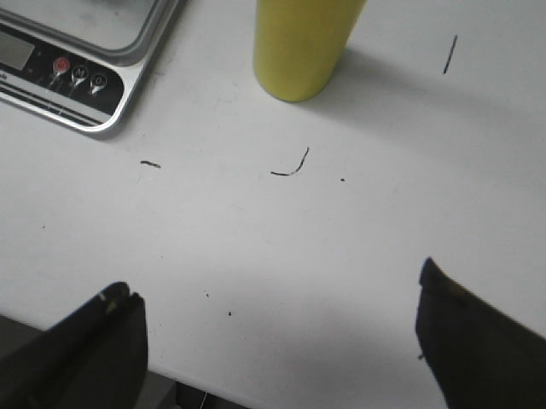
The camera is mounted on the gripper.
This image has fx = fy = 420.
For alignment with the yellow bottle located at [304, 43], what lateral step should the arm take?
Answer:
15 mm to the right
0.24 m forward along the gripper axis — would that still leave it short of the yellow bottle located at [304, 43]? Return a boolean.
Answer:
false
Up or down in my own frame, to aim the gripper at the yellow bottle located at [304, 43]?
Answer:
up
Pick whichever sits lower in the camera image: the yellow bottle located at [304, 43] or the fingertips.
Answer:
the fingertips
